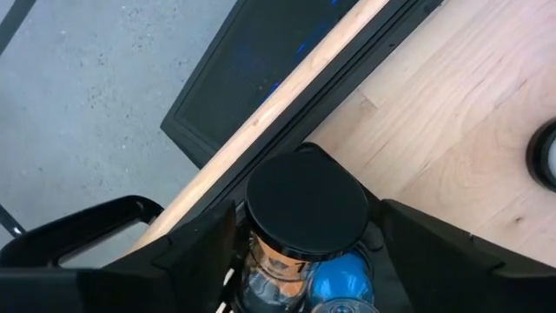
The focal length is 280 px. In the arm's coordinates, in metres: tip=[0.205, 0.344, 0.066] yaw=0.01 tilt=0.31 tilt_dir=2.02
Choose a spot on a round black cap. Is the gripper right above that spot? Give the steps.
Round black cap: at (303, 204)
Going straight down, the gripper lands at: (306, 209)
Offset right in the image ≈ 0.000 m
Offset up in the image ≈ 0.004 m
Image right, in the arm's axes = (cos(yaw), sin(yaw)) = (cos(0.01), sin(0.01)) = (1.000, 0.010)
Image up, in the arm's axes = (-sin(yaw), cos(yaw)) = (-0.010, 1.000)
Move = offset right × image right + offset up × image up = 0.000 × (1.000, 0.010) + 0.004 × (-0.010, 1.000) = (0.000, 0.004) m
New position = tip + move = (0.205, 0.344) + (0.000, 0.004) = (0.205, 0.348) m
Length of the move = √(0.000² + 0.004²) = 0.004 m
Lined up (within 0.02 m)? 0.004 < 0.02, so yes
